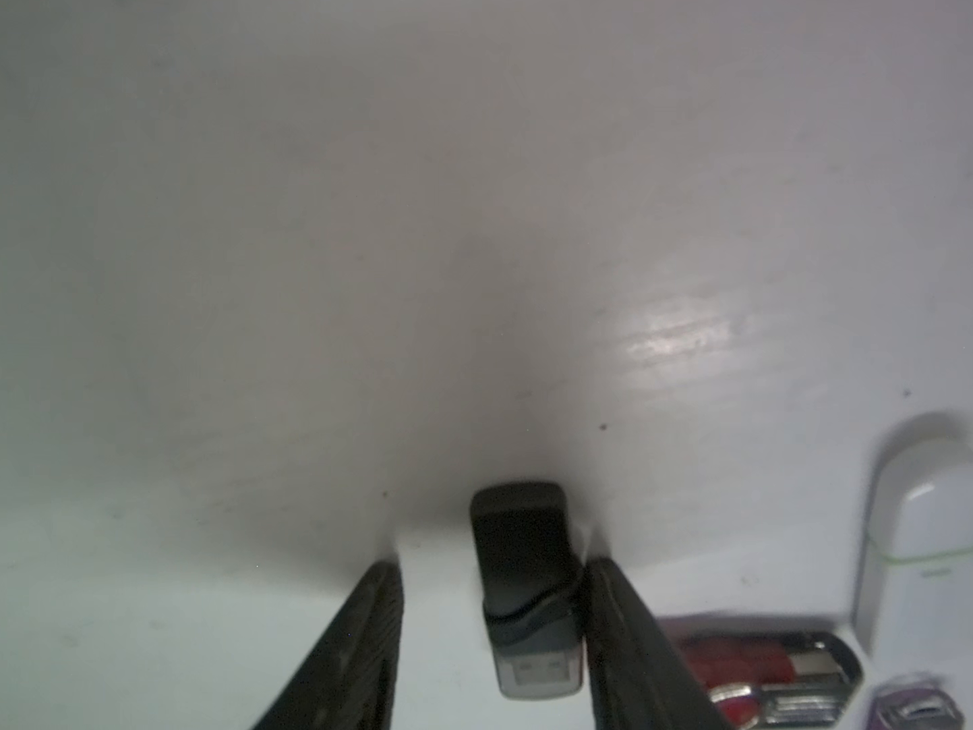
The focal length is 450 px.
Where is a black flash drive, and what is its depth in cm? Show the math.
Pixel: (528, 562)
Opposite edges: (484, 596), (579, 584)
Size in pixels = √((579 − 484)² + (596 − 584)²) = 96 px
True size ≈ 1.8 cm
Depth = focal length × true size / size in pixels = 450 × 1.8 / 96 = 8.4 cm
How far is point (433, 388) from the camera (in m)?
0.075
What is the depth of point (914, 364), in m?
0.072
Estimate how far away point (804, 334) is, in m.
0.069
